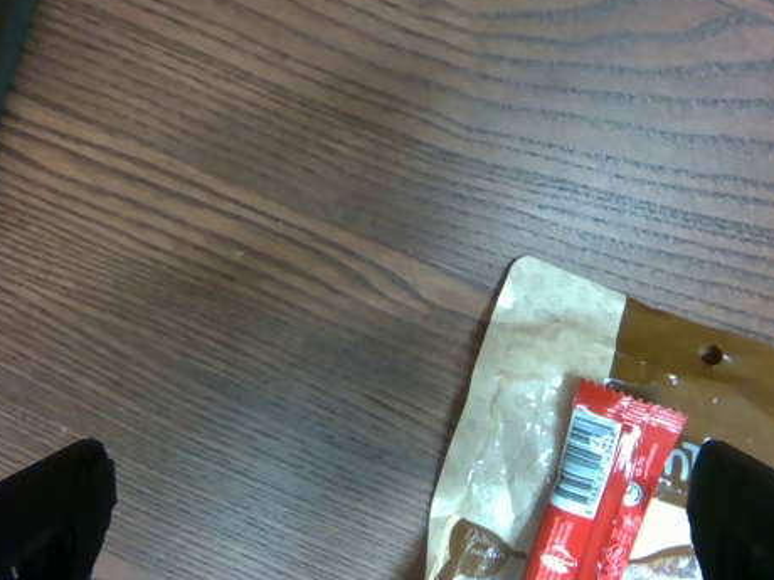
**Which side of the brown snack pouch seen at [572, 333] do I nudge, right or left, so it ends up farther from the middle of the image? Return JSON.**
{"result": "left"}

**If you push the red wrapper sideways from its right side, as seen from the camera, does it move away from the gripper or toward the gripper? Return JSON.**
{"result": "toward the gripper"}

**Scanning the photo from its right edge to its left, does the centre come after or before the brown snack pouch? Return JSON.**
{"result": "after"}

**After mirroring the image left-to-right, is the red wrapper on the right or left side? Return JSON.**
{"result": "left"}

